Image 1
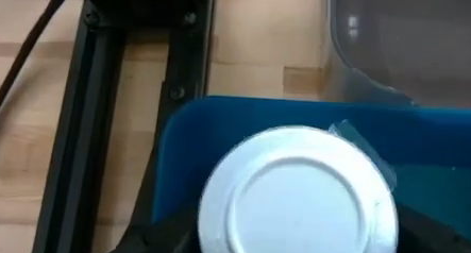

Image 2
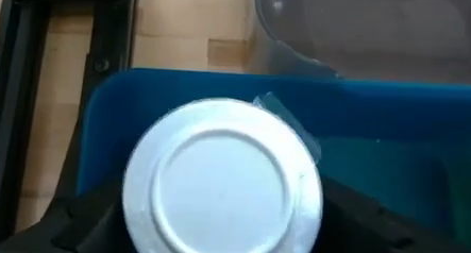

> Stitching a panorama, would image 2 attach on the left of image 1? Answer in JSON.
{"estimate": "no"}
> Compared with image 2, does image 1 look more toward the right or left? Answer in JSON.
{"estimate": "left"}
